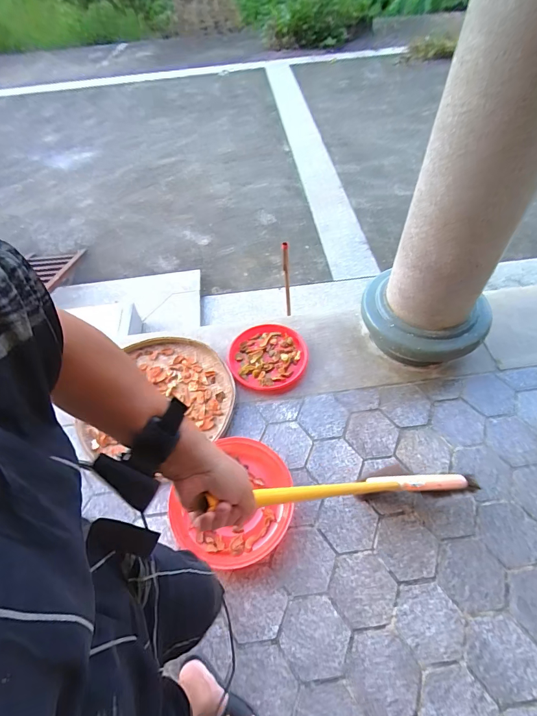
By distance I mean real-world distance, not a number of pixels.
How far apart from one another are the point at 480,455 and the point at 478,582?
0.39m

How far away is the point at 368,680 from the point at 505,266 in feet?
7.65

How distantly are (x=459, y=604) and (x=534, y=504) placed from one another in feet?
1.30

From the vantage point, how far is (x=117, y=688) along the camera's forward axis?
274 mm

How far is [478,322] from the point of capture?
4.422ft

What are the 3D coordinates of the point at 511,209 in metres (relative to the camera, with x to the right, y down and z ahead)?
(0.630, -0.386, 0.944)

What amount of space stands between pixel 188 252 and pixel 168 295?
550 mm

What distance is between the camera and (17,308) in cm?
21.1

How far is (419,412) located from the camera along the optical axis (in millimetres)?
1343

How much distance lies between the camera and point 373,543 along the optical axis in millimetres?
1098

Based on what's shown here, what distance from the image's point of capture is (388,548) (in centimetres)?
109.0

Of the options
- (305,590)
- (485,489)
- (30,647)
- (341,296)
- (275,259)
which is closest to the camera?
(30,647)

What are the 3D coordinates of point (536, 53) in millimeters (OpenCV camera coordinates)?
(502, -570, 682)

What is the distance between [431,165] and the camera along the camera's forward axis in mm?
952

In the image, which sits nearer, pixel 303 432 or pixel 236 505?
pixel 236 505

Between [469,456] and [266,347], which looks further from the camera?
[266,347]

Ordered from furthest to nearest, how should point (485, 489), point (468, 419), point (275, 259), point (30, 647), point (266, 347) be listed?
1. point (275, 259)
2. point (266, 347)
3. point (468, 419)
4. point (485, 489)
5. point (30, 647)

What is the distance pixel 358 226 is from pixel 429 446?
1957 mm

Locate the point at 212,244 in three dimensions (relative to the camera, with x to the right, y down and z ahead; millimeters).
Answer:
(-410, -828, 2664)

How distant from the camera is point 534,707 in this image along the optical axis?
0.88m

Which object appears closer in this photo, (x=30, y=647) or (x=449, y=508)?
(x=30, y=647)

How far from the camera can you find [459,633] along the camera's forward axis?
960 mm

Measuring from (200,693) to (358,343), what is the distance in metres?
1.24
